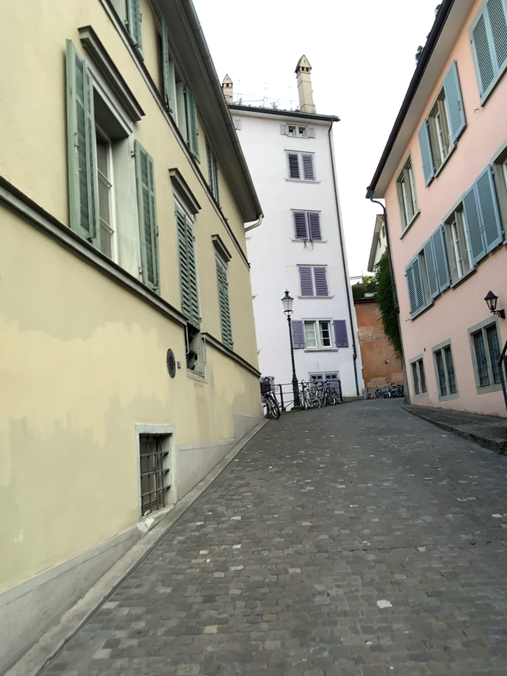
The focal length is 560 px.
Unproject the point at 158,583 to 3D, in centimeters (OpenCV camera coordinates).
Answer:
(-66, 170, 389)

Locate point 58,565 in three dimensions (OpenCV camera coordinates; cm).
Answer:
(-121, 141, 346)

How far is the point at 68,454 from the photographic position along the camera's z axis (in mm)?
3785

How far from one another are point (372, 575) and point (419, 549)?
63cm

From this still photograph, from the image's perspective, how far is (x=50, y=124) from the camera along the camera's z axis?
416cm

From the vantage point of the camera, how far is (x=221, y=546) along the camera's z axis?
4613mm

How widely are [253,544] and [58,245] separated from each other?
110 inches

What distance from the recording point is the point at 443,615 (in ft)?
10.6

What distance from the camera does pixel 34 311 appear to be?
3564 mm

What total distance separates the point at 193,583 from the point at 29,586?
3.72 ft

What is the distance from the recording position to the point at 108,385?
4656mm

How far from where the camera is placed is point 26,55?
396 cm

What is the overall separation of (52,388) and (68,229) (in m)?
1.27

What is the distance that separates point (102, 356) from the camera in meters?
4.59

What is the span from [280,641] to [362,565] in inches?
45.4

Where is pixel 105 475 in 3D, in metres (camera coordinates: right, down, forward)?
(-1.17, 1.09, 4.43)

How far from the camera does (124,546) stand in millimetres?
4527
